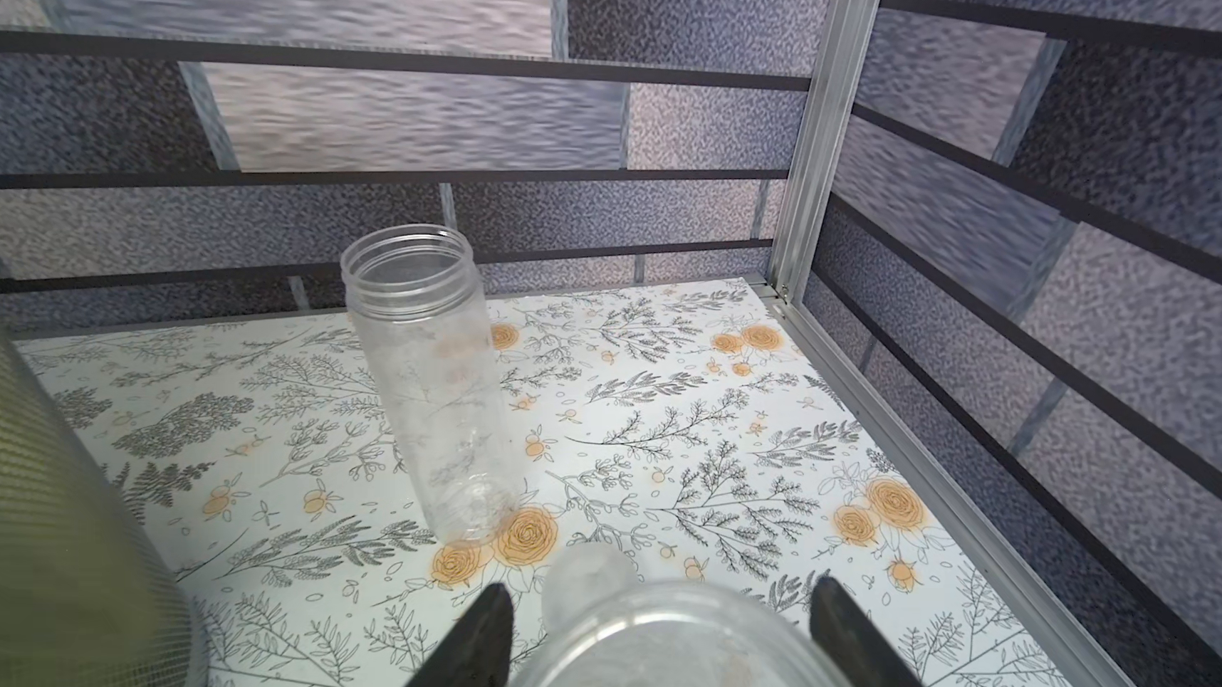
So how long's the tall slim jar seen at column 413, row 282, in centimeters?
18.0 cm
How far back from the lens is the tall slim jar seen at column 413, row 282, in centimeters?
20.0 cm
